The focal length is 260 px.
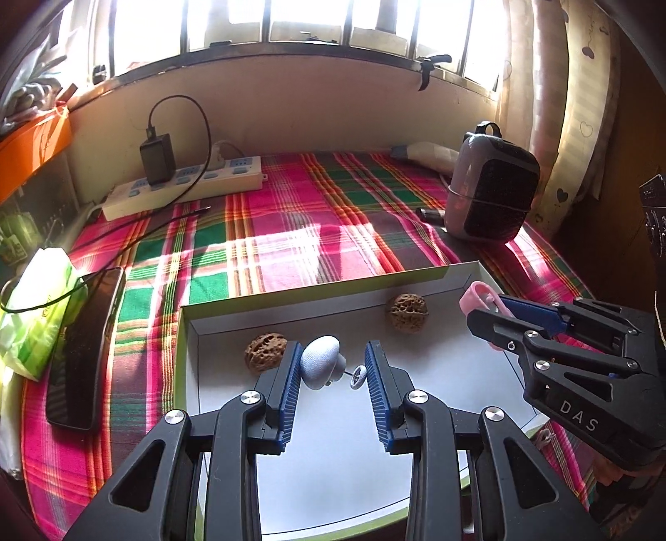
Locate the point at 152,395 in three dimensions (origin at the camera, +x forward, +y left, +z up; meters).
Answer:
(0.132, 0.124, -0.078)

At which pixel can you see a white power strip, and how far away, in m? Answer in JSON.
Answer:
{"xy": [182, 187], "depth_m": 0.283}

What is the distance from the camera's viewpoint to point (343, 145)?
44.5 cm

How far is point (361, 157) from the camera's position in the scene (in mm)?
440

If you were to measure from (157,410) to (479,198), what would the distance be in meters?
0.34

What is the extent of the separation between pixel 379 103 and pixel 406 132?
0.09 m

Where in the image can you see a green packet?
(37,312)

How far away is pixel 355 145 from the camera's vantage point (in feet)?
1.48

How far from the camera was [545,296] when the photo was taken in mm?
234

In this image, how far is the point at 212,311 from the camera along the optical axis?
0.514 ft

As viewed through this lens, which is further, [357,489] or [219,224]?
[219,224]

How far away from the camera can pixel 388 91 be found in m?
0.38

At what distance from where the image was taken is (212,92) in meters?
0.30

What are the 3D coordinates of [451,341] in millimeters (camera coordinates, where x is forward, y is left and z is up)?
(184, -94, -47)

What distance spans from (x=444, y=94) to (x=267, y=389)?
1.959 ft

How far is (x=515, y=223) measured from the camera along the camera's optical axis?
0.25 meters

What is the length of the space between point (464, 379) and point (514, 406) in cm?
5.3

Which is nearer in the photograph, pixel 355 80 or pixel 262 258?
pixel 262 258

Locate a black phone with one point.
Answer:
(83, 345)

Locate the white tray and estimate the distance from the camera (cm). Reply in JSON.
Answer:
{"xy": [441, 374], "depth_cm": 16.5}

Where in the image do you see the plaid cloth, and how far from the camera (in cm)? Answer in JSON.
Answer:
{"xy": [316, 207], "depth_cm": 30.0}

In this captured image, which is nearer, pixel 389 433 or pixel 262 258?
pixel 389 433
